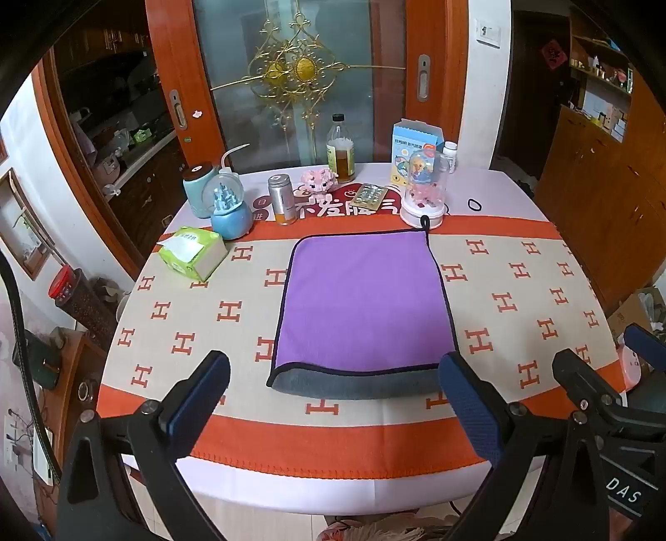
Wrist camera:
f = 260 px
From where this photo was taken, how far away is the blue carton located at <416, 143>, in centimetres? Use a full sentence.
From the lens, the blue carton located at <416, 143> is about 55.0 centimeters away.
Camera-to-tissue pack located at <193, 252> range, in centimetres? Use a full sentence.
The distance from the camera to the tissue pack located at <193, 252> is 46.1 centimeters.
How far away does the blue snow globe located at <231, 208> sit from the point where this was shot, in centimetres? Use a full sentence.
The z-distance from the camera to the blue snow globe located at <231, 208> is 52.4 centimeters.
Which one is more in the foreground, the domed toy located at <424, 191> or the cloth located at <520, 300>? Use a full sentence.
The domed toy located at <424, 191> and the cloth located at <520, 300> differ in depth, and the closer of them is the cloth.
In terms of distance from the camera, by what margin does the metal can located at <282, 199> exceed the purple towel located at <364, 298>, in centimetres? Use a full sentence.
The range offset of the metal can located at <282, 199> beyond the purple towel located at <364, 298> is 9.7 centimeters.
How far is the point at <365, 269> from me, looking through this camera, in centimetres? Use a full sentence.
Along the camera's viewing axis, the point at <365, 269> is 47.7 centimeters out.
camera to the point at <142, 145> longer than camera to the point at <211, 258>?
yes
